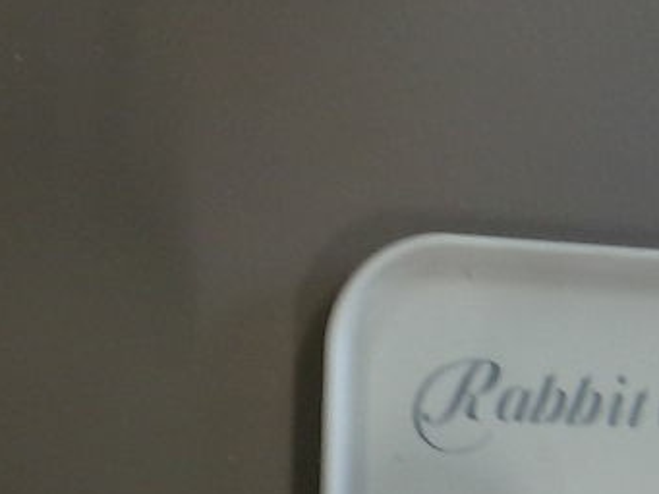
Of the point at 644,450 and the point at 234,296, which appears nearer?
the point at 234,296

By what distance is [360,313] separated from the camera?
0.268 metres

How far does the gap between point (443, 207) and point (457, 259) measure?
0.016 metres

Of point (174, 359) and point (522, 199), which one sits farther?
point (522, 199)

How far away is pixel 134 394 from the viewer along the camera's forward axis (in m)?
0.256

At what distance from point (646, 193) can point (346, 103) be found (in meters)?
0.099

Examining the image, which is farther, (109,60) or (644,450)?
(644,450)

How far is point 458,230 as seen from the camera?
10.91 inches

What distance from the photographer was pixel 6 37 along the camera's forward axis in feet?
0.825

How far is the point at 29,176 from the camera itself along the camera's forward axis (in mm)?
252

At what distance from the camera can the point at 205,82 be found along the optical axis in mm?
263

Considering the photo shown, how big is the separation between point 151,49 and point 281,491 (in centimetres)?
13.5

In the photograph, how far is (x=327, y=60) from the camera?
0.270 meters

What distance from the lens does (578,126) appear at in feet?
0.938

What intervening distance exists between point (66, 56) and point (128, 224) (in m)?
0.052

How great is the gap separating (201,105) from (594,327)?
137 millimetres

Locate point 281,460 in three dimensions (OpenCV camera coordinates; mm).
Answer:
(-14, 63, 264)

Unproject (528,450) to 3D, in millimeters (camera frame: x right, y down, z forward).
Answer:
(60, 62, 278)

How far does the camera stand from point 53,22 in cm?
25.4

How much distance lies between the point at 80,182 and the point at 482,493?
151mm

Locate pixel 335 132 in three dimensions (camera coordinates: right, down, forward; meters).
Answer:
(0.002, -0.035, 0.270)
